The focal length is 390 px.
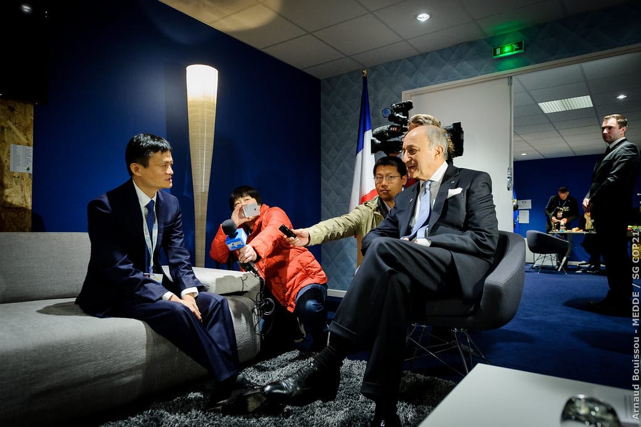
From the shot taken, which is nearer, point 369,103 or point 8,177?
point 8,177

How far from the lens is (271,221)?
8.14ft

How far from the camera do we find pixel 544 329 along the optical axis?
121 inches

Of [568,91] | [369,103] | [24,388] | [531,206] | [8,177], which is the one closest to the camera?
[24,388]

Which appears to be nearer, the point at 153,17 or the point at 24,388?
the point at 24,388

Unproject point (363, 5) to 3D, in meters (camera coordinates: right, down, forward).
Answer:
(0.36, -1.74, 3.25)

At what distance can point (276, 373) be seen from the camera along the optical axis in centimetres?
202

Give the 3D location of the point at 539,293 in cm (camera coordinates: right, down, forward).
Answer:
(276, 100, 490)

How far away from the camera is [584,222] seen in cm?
916

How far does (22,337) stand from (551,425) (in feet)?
5.21

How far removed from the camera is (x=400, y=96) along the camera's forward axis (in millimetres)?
4344

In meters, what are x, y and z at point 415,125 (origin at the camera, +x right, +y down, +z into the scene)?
(0.62, -0.58, 2.53)

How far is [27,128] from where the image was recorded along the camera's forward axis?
2.31 meters

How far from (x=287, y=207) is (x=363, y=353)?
234cm

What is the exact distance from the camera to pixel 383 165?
2.50 metres

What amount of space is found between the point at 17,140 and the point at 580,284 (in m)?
6.66

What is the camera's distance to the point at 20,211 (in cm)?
229

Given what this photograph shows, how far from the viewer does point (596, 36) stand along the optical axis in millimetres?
3309

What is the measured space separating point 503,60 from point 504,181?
3.82 ft

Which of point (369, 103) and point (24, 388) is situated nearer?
point (24, 388)

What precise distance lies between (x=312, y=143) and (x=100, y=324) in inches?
142

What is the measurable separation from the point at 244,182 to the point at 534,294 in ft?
12.4

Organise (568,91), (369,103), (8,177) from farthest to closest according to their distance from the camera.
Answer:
1. (568,91)
2. (369,103)
3. (8,177)
